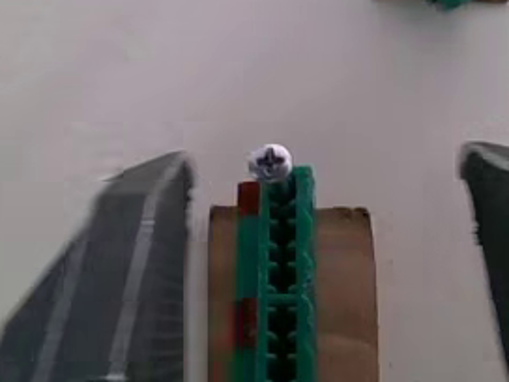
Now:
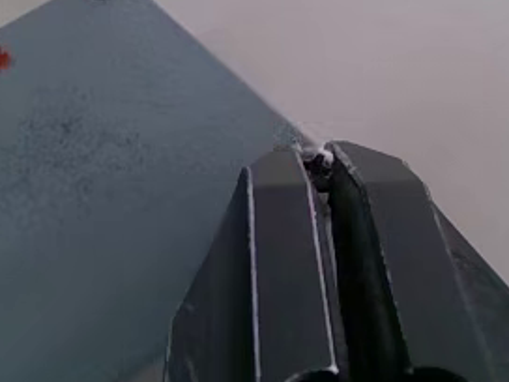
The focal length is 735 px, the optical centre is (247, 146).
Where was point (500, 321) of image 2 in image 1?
on the gripper
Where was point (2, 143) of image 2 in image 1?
out of view
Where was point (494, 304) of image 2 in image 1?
on the gripper
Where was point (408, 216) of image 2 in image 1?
on the gripper
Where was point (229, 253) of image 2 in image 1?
on the gripper
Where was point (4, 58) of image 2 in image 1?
out of view
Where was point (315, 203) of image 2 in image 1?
on the gripper
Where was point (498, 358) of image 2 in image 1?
on the gripper
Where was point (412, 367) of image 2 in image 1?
on the gripper
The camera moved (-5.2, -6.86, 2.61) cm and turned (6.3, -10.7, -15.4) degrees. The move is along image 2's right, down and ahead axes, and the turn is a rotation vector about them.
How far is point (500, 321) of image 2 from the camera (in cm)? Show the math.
Same point in image 1: it moves with the camera, so can't triangulate
Estimated depth ≈ 6.5 cm
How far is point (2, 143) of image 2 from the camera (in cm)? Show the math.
Same point in image 1: out of view, so can't triangulate
Estimated depth ≈ 12.2 cm
